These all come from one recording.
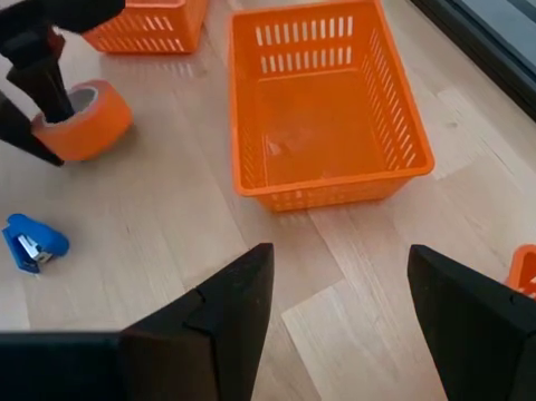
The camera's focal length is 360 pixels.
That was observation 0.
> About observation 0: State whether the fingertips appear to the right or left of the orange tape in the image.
right
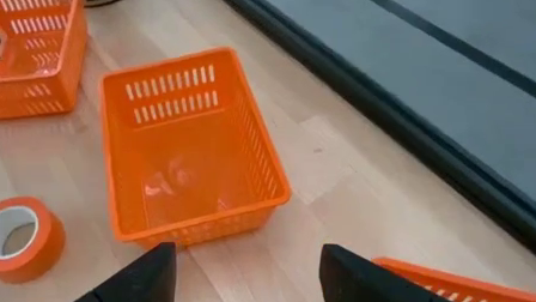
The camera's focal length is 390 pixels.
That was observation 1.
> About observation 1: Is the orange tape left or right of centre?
left
